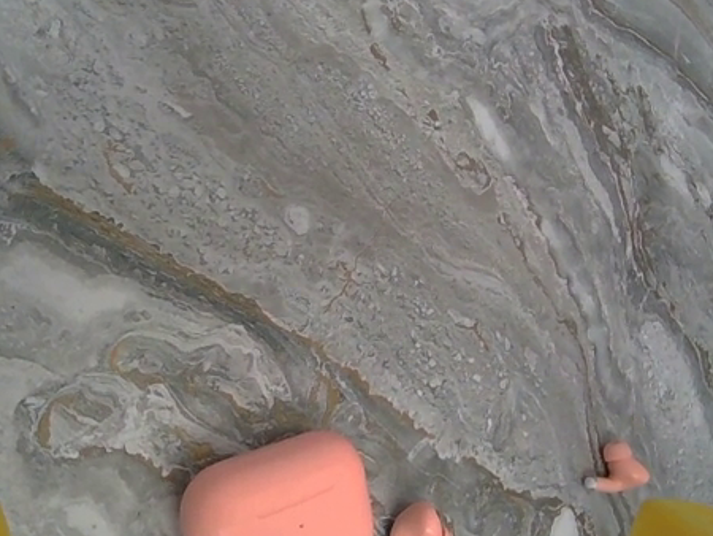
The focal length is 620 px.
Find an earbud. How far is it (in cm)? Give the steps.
Location: (626, 474)
Edge pixels: (617, 443), (617, 492)
Apparent span = 492 − 443 = 49 px
Real span ≈ 2.2 cm
Distance from the camera = focal length × real span ÷ apparent span = 620 × 2.2 ÷ 49 = 27.8 cm
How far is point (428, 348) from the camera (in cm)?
23.9
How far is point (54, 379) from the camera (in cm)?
16.7
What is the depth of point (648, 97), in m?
0.354
